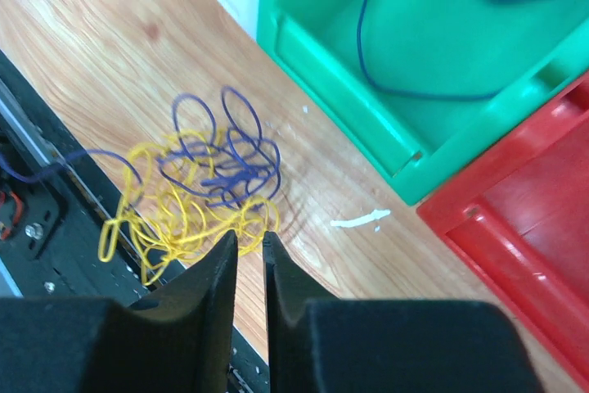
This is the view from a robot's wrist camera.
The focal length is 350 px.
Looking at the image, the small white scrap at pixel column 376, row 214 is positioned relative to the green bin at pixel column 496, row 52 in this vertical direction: down.
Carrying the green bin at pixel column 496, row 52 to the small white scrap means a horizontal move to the left in the frame.
